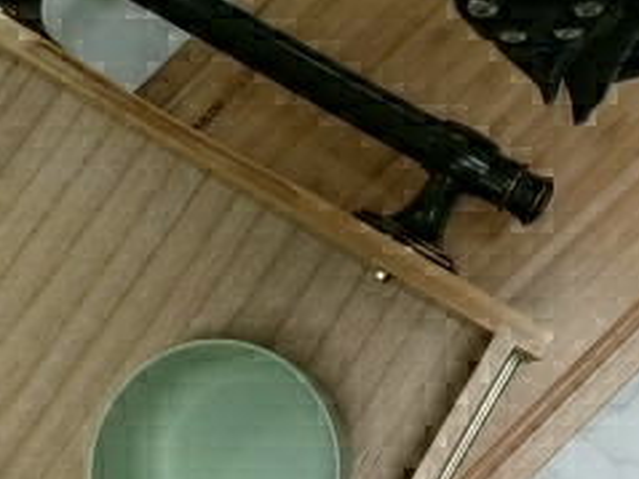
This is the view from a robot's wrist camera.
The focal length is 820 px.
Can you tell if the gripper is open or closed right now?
It's hard to say for sure, because only a dark part that may belong to the gripper shows at the top right corner.
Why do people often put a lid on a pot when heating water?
A lid keeps heat and steam in, so the water boils faster.
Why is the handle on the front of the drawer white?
The handle on the drawer isn't white; it's black.
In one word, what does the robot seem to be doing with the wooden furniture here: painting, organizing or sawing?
Organizing
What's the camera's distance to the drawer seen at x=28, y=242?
Depth: 17.6 inches.
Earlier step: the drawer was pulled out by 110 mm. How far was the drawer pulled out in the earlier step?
The drawer was pulled out by 110 mm.
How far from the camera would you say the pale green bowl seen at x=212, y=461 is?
That's 16.1 inches.
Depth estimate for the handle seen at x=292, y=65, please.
Depth: 14.9 inches.
